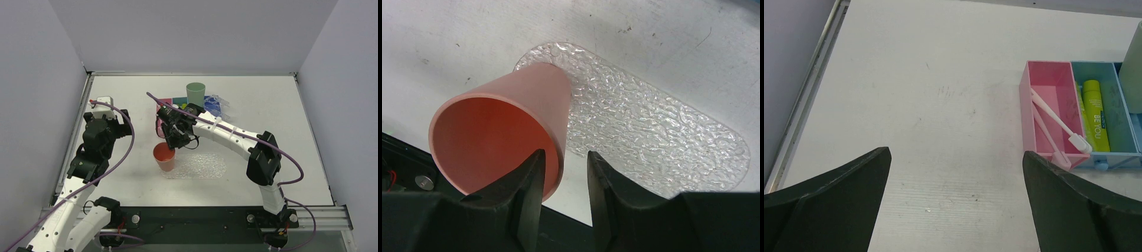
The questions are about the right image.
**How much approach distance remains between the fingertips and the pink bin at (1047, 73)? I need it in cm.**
about 26.7 centimetres

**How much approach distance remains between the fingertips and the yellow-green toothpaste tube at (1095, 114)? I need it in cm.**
about 20.2 centimetres

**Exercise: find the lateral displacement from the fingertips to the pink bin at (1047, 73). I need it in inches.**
right: 5.8 inches

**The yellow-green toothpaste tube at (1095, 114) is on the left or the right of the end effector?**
right

